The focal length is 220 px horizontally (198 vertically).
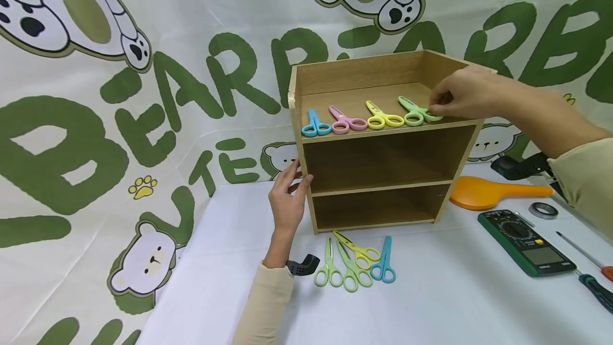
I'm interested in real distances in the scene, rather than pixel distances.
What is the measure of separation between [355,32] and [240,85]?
0.309 metres

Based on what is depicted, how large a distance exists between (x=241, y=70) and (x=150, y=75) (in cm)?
19.1

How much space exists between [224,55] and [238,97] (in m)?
0.113

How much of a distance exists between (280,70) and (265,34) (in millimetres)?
86

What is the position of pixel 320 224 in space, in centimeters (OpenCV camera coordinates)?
(2.6, 17.0, 65.0)

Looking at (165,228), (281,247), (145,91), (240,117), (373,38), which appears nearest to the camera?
(281,247)

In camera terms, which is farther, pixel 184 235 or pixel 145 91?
pixel 184 235

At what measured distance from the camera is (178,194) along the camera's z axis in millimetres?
595

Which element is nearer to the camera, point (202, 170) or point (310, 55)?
point (310, 55)

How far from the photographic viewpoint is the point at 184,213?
637mm

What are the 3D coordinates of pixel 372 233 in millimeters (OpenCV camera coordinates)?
(155, 176, 569)

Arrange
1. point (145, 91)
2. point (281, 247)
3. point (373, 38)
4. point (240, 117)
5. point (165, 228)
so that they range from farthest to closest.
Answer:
point (240, 117) → point (165, 228) → point (373, 38) → point (145, 91) → point (281, 247)

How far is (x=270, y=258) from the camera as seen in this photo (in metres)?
0.384

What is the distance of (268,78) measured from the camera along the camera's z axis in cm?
56.9

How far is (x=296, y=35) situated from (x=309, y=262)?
53.1 centimetres

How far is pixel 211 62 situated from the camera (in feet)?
1.774

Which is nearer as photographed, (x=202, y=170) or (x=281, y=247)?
(x=281, y=247)

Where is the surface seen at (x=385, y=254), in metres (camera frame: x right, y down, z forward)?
(0.170, 0.212, 0.514)

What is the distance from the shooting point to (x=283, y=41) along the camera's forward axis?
50.5 cm

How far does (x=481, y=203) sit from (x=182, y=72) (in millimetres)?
865

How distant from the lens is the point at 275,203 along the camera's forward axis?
1.352 feet

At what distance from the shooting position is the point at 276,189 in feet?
1.378

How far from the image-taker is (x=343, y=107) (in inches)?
18.27
